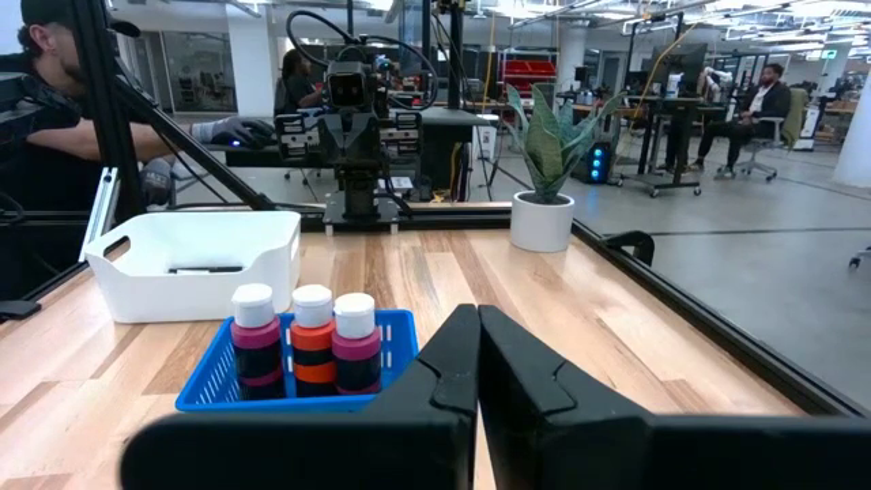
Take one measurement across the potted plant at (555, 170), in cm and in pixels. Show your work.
True size ≈ 21.8 cm
Endpoints: (547, 251), (563, 105)
Size in pixels = sqrt((563 - 547)^2 + (251 - 105)^2) = 147 px
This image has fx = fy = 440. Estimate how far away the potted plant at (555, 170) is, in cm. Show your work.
Depth = focal length * true size / size in pixels = 440 * 21.8 / 147 = 65.3 cm
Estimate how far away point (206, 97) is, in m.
4.021
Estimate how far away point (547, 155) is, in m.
0.647
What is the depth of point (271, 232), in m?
0.571
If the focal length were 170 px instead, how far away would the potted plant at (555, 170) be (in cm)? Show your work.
Depth = focal length * true size / size in pixels = 170 * 21.8 / 147 = 25.2 cm
